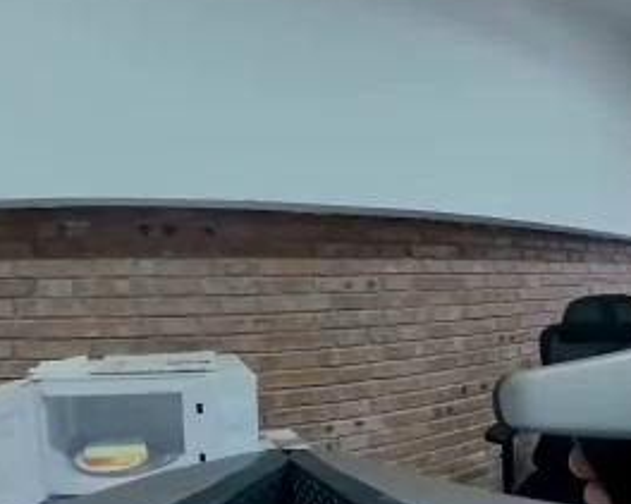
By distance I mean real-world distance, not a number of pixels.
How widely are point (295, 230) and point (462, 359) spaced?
79.7 cm

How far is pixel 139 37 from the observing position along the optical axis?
2.992 ft

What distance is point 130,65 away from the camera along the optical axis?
35.13 inches

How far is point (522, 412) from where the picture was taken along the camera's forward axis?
0.429 feet

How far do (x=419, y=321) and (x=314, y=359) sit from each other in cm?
41.3

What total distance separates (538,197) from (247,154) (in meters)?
1.204

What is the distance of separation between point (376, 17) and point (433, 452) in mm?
1617

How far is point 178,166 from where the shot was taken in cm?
90.6

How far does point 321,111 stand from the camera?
1.079 meters

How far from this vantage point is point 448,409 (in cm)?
124.1

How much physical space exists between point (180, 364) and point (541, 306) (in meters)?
1.527

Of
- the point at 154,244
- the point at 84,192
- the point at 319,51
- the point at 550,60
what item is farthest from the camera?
the point at 550,60

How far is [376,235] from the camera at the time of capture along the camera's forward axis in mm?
1242

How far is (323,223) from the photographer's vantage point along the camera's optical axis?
3.870ft

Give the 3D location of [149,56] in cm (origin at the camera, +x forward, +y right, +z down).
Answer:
(91.5, -47.0, -57.8)

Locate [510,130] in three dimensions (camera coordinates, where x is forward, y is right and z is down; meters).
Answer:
(1.391, 0.812, -0.508)

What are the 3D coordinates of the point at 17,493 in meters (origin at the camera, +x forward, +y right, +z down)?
(0.411, -0.491, 0.404)

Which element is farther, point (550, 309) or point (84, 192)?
point (550, 309)

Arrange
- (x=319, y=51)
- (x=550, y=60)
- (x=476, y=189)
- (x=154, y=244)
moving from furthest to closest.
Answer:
1. (x=550, y=60)
2. (x=476, y=189)
3. (x=319, y=51)
4. (x=154, y=244)

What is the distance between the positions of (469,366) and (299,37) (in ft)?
4.345

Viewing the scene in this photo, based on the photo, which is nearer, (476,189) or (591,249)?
(476,189)

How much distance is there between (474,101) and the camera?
4.375ft

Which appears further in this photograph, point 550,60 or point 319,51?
point 550,60
